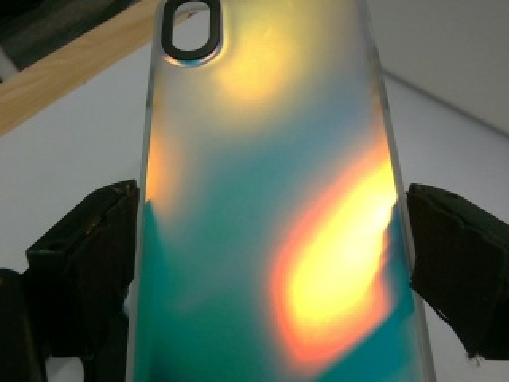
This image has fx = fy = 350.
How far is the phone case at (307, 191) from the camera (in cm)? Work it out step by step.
Physical size ≈ 6.6 cm
Edges: (145, 191), (401, 191)
Size in the image = 401 - 145 = 256 px
Depth = focal length · physical size / size in the image = 350 · 6.6 / 256 = 9.0 cm
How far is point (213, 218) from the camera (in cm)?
8.9
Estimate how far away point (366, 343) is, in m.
0.081
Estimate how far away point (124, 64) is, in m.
0.300
